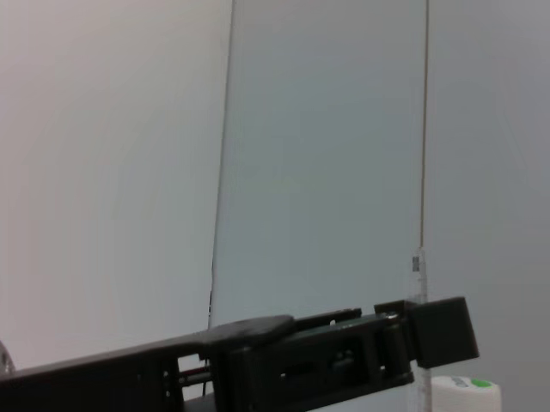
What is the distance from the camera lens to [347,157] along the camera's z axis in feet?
2.08

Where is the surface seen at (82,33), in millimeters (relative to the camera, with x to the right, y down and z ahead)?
(-270, -238, 717)

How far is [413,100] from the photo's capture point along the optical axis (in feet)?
1.87

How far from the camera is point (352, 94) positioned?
2.106 ft

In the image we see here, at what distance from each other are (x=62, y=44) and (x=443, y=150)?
511 mm

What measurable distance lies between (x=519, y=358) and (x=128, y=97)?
1.955 feet

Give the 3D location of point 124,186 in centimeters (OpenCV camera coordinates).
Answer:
(-22.3, -2.9, 74.5)

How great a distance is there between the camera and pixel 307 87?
0.71 m

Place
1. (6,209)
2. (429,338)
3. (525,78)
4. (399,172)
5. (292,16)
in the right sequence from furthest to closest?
1. (292,16)
2. (6,209)
3. (399,172)
4. (525,78)
5. (429,338)

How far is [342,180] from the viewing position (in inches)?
25.09

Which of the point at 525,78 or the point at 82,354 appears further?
the point at 82,354

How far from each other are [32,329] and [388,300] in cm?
44.6

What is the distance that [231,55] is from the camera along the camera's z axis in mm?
869

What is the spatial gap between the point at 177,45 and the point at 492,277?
0.58 metres

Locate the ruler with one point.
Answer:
[422, 283]

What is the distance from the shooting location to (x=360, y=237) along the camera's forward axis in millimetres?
604

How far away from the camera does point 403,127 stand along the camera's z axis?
57.5cm

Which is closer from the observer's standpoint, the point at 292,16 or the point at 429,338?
the point at 429,338
